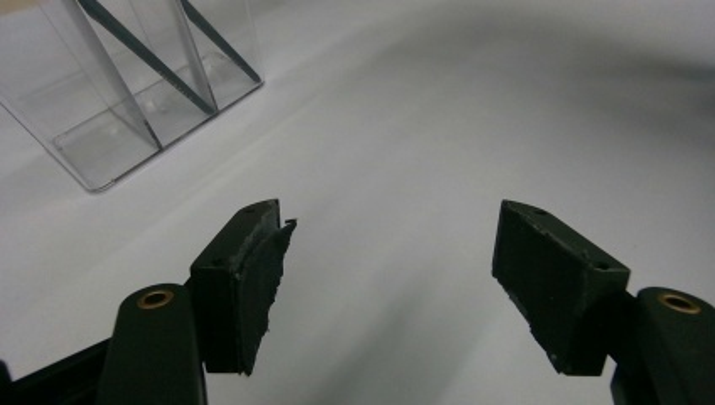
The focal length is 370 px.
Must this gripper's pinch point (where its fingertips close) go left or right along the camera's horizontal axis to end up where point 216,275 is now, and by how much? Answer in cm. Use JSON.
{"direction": "left", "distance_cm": 3.5}

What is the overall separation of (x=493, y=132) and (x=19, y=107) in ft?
0.793

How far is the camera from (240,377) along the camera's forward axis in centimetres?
14.9

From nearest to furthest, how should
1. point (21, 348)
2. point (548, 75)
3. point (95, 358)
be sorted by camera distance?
point (95, 358) < point (21, 348) < point (548, 75)

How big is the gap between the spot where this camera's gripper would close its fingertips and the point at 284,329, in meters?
0.080

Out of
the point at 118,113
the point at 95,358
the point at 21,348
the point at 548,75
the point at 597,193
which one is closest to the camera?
the point at 95,358

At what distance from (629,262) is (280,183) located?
0.621 feet

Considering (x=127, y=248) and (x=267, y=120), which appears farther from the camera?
(x=267, y=120)

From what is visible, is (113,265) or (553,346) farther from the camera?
(113,265)

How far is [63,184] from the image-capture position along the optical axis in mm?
201

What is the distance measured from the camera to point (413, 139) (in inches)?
9.05

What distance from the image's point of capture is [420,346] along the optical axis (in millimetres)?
159

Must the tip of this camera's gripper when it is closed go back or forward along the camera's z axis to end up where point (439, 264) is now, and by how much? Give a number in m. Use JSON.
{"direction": "forward", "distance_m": 0.069}

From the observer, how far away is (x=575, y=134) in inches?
9.38

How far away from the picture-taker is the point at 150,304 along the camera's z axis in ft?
0.215

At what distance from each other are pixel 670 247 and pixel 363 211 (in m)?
0.164

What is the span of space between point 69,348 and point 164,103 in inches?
4.93

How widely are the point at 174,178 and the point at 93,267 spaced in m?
0.060

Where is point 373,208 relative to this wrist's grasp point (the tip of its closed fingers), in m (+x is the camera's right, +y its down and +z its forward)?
(-0.001, -0.004, 0.086)

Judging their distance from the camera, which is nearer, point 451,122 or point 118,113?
point 118,113

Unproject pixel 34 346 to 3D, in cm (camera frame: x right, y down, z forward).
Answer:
(-13.6, 6.1, 15.3)

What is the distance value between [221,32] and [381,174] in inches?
4.67

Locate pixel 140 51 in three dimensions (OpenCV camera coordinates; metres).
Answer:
(-0.103, -0.072, 0.173)

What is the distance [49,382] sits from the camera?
0.192 feet

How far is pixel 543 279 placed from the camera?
0.263ft

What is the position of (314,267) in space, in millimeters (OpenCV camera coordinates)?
(-21, 31, 178)

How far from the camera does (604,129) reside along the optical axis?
24.2 cm
